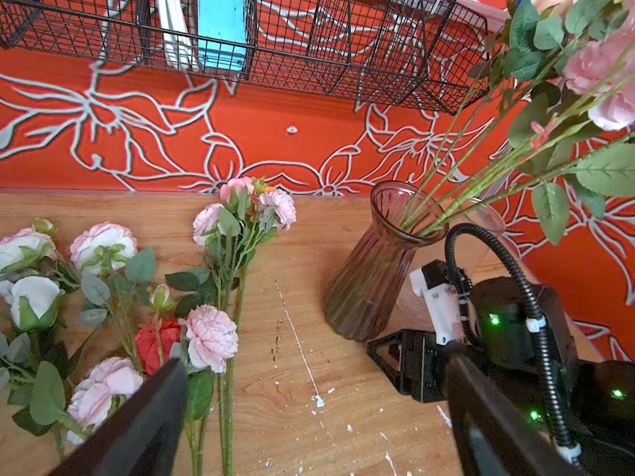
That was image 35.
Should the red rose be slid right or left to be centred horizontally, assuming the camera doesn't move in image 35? right
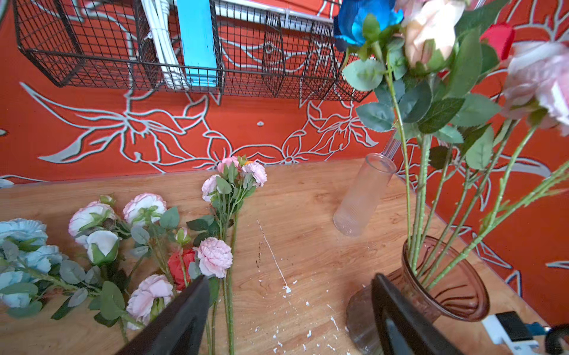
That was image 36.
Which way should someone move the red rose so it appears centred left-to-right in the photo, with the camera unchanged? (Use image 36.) right
